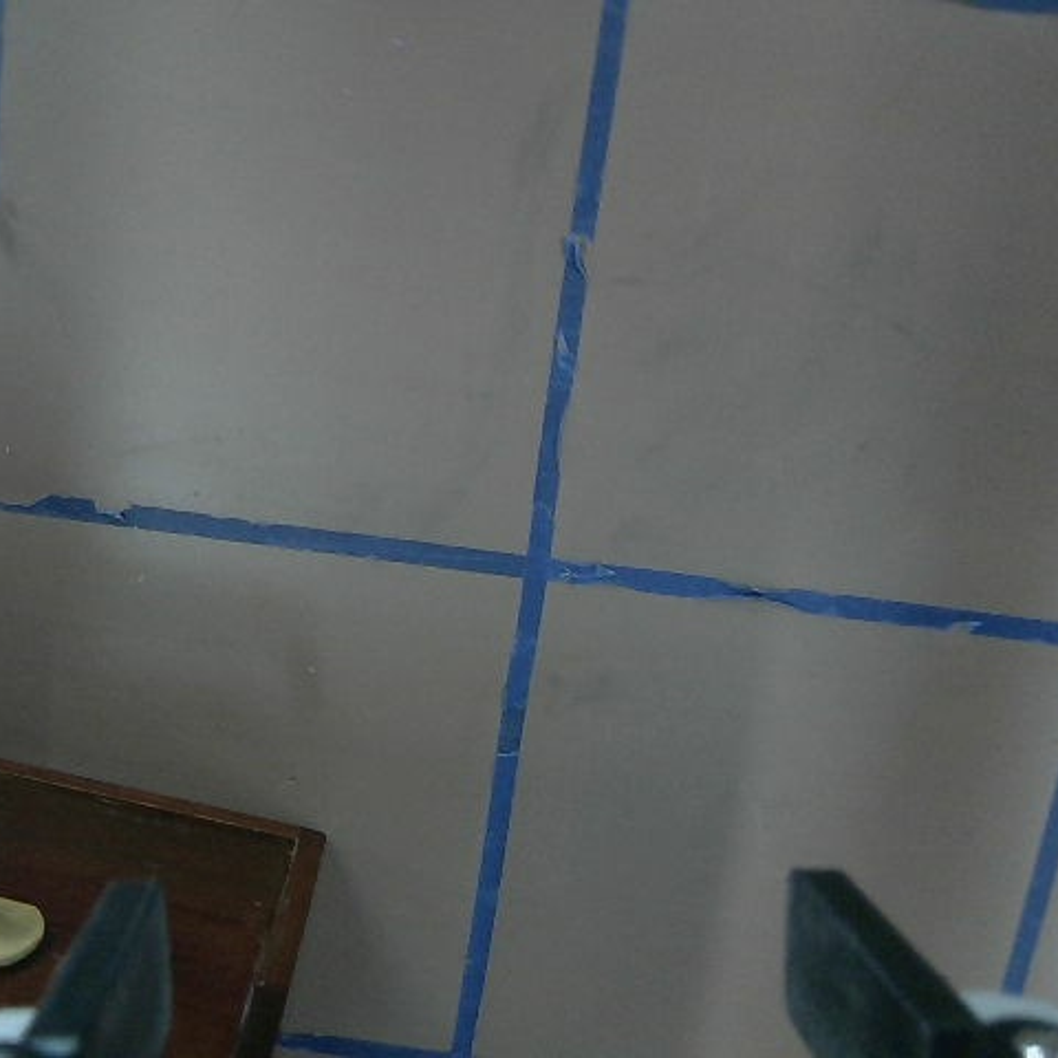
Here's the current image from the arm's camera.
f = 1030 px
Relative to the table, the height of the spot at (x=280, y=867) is 37 millimeters.
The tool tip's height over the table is 273 millimeters.
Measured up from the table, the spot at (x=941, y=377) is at 0 millimeters.
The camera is 421 millimeters above the table.
